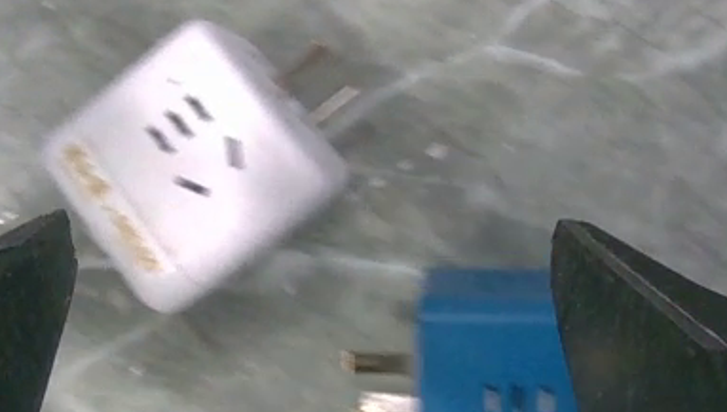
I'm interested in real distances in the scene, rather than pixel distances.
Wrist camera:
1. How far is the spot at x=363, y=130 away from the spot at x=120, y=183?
81 mm
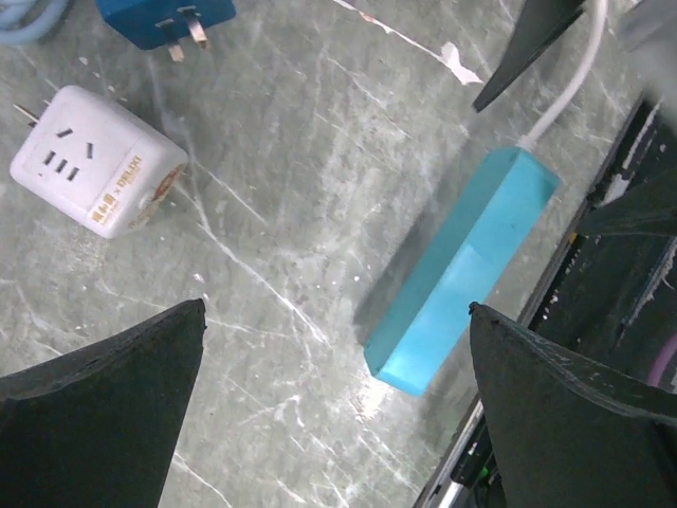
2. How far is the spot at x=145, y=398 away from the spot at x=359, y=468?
260 mm
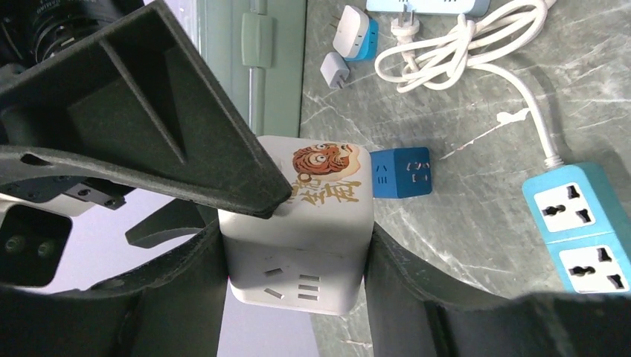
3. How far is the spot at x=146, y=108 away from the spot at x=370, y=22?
431 mm
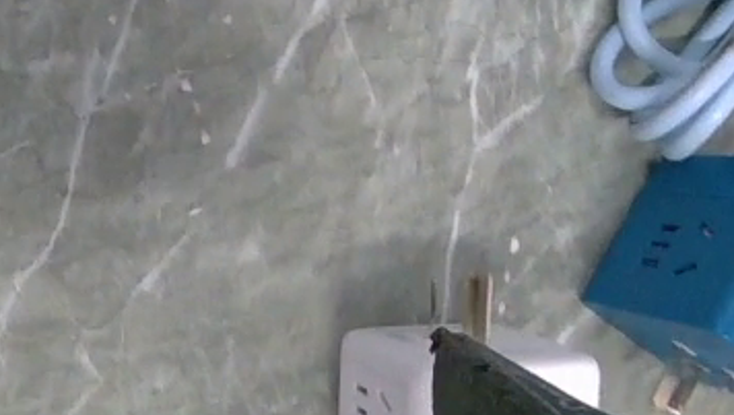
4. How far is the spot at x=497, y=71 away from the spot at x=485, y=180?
35 mm
